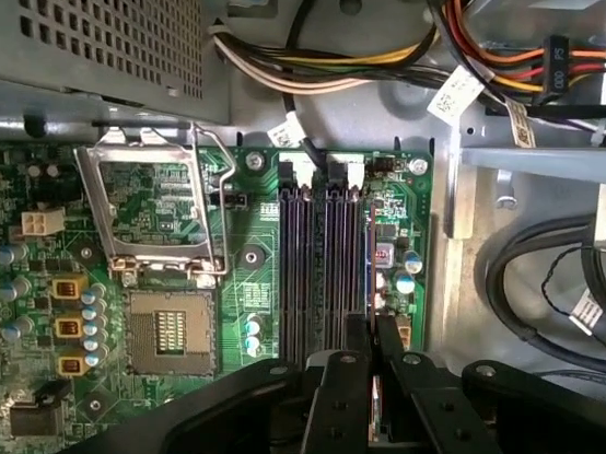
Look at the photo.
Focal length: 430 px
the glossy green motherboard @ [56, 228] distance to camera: 19 cm
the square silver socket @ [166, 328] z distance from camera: 20 cm
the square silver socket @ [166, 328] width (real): 4 cm
